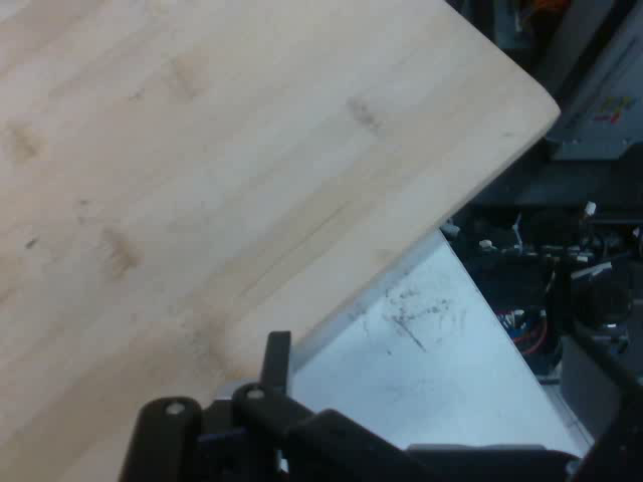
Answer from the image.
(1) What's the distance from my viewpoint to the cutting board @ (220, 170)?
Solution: 28.0 cm
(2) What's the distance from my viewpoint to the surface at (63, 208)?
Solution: 27.8 cm
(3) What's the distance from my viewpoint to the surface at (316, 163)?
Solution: 28.0 cm
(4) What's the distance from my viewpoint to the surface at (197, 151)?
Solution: 28.4 cm
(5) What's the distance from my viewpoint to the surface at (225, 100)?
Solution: 29.3 cm
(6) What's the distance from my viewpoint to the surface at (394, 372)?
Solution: 26.4 cm
